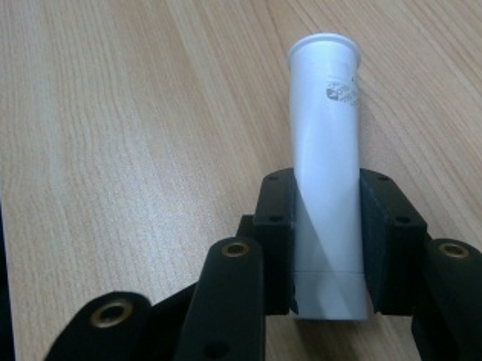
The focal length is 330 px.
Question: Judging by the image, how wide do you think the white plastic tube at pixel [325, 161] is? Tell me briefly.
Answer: The white plastic tube at pixel [325, 161] is approximately 1.8 centimetres in width.

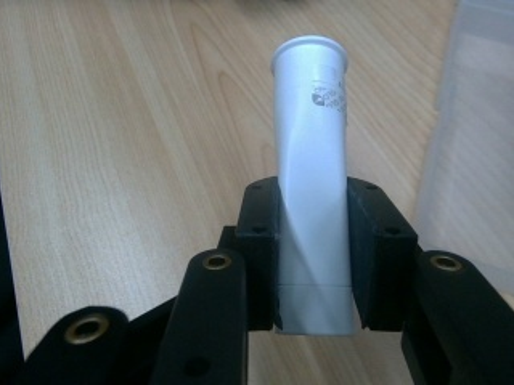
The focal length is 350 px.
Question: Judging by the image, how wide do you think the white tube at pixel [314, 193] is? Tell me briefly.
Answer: The white tube at pixel [314, 193] is approximately 1.9 centimetres in width.

